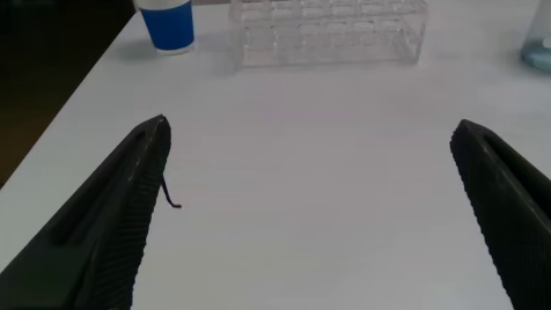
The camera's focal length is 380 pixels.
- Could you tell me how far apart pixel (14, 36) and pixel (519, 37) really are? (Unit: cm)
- It's about 301.3 cm.
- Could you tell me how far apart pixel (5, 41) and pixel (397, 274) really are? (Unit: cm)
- It's about 304.2 cm.
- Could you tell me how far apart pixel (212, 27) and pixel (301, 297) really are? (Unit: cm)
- It's about 46.7 cm.
